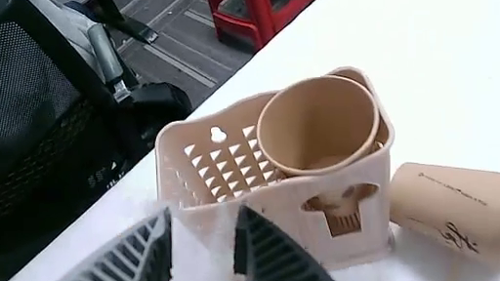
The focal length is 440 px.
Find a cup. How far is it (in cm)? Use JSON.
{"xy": [454, 205], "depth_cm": 29.8}
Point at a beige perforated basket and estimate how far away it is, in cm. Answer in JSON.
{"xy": [213, 169], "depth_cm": 35.6}
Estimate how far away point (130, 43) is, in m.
1.691
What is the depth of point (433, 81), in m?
0.398
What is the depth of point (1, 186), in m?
0.733
